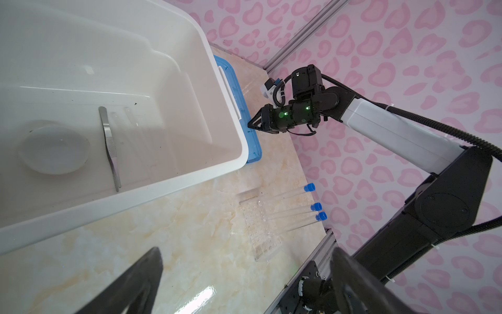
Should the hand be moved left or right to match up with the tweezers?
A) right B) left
B
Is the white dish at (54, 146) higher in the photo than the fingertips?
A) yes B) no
A
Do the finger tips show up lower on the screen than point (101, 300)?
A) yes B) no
B
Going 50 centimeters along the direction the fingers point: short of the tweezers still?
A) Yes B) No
B
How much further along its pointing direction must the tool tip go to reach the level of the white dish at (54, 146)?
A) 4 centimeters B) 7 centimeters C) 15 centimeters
C
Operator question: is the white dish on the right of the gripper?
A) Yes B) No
B
